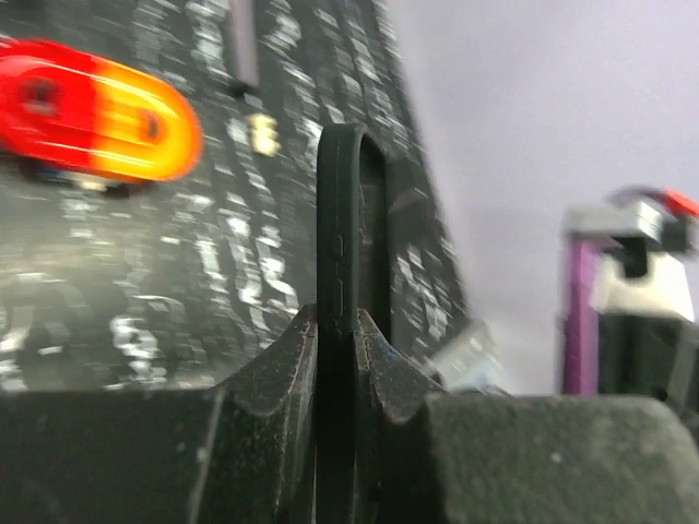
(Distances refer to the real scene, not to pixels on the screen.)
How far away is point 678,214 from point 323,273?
0.211 meters

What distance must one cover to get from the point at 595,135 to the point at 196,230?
554mm

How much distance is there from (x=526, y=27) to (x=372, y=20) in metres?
0.244

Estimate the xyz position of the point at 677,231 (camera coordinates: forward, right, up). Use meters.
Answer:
(0.219, 0.175, 0.017)

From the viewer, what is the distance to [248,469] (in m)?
0.049

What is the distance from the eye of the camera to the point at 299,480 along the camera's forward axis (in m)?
0.076

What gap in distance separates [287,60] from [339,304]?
0.523 m

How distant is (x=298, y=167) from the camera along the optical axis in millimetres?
540

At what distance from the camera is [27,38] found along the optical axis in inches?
13.69

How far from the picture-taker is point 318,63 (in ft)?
1.960

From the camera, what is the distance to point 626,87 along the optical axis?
1.849 ft

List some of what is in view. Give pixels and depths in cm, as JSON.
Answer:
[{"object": "thin case", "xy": [339, 209], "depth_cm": 12.1}]

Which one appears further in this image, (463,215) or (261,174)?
(463,215)

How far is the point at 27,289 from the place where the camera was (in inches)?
12.72

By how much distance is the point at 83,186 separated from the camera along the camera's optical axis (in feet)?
1.185

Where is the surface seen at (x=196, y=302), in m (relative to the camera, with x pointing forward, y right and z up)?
(0.418, -0.142, -0.037)

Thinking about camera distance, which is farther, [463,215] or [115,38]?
[463,215]

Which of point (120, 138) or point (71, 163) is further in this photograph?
point (120, 138)
